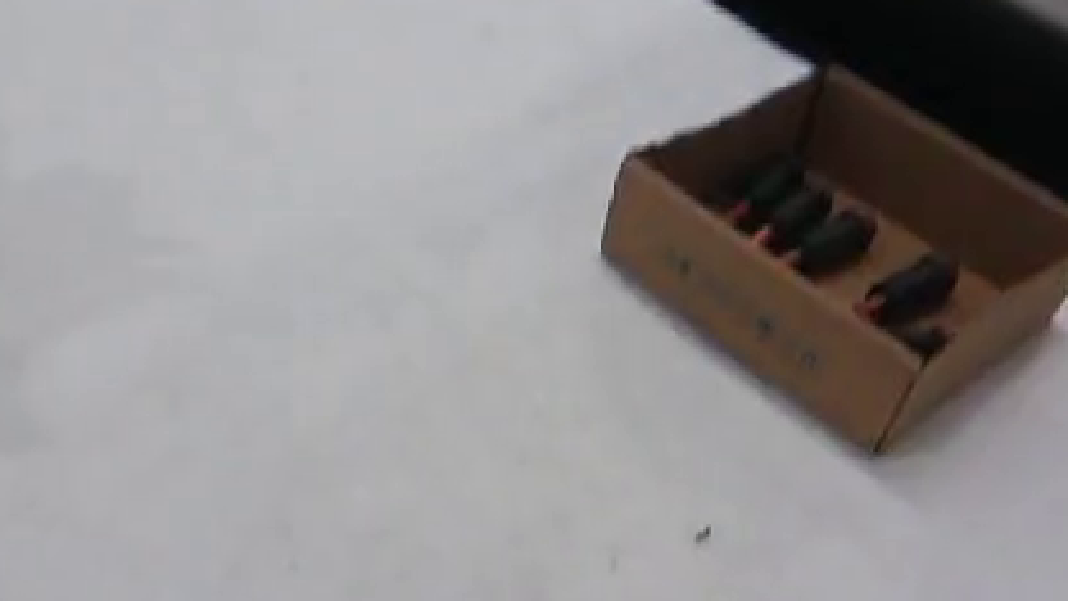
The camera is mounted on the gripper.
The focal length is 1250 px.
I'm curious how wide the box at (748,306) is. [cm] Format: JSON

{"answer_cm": 16.6}

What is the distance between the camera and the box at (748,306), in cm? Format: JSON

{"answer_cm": 48.2}

